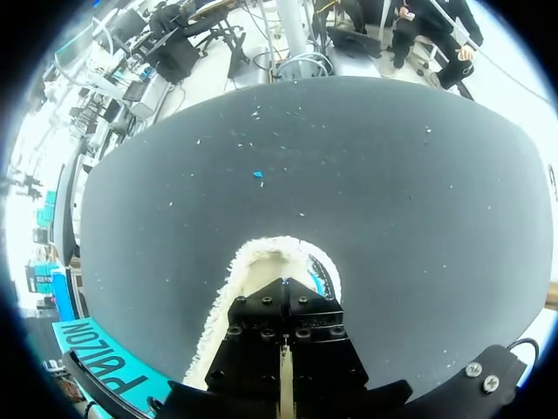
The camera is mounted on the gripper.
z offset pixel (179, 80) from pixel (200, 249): 114.0 cm
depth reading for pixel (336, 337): 6.7 cm
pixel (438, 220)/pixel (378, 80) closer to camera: pixel (438, 220)
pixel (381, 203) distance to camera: 13.1 cm
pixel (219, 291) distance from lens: 14.6 cm
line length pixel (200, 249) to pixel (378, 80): 25.8 cm
